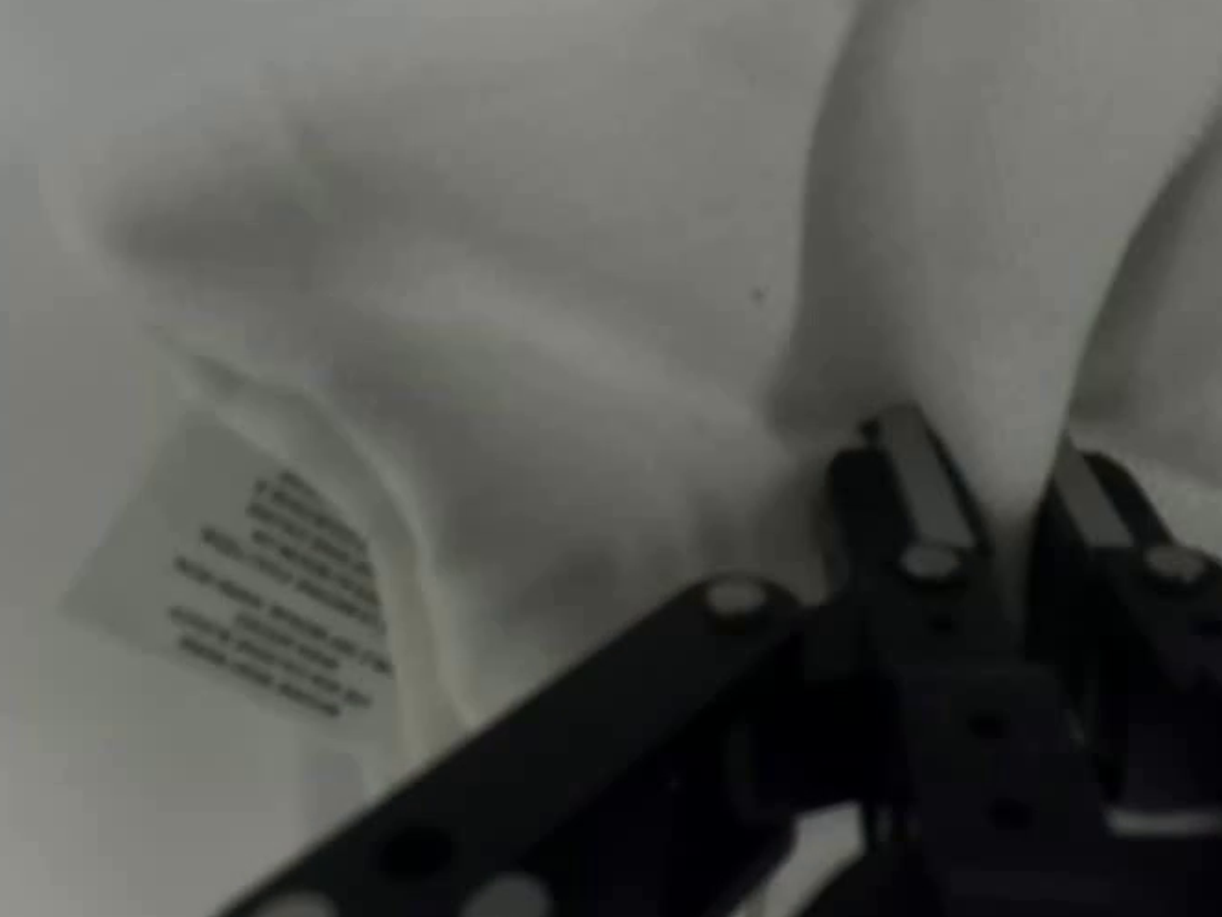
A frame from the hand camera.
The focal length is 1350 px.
the white tag width estimate - 3.9cm
the white tag distance from lens - 17.4cm
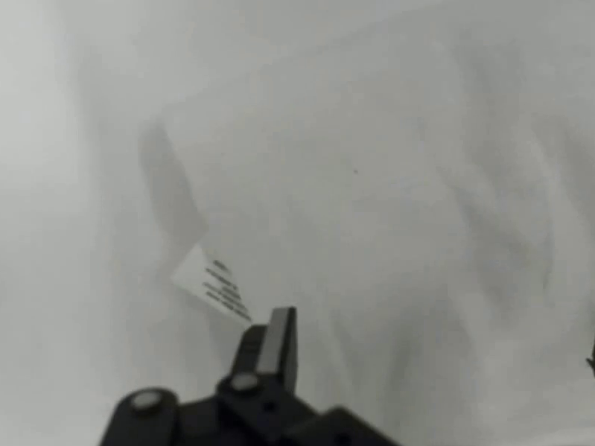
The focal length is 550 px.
the white tag distance from lens - 22.6cm
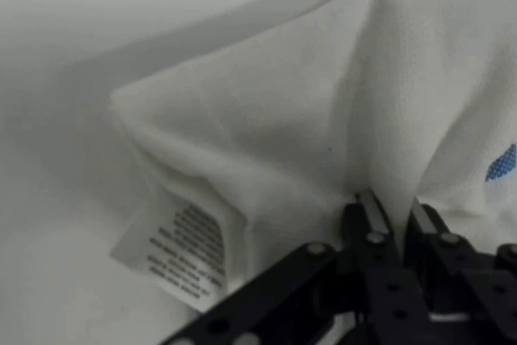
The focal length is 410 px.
the cloth at <370, 98> distance from lens - 15.2cm
